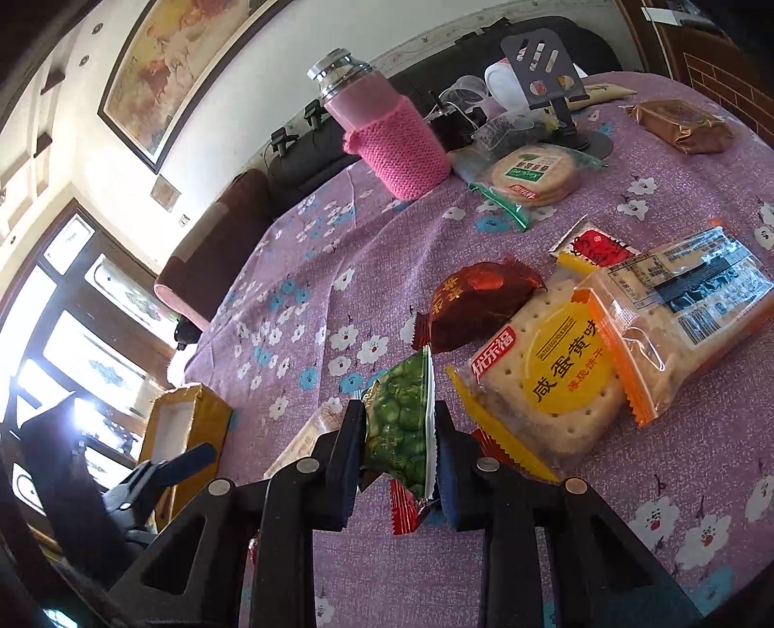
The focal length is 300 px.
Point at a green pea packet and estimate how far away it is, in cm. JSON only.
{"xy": [399, 402], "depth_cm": 11.0}
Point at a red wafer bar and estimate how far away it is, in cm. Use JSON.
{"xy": [477, 299], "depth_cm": 14.1}
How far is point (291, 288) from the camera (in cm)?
32.6
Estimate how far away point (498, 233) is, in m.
0.197
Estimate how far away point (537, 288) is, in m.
0.134
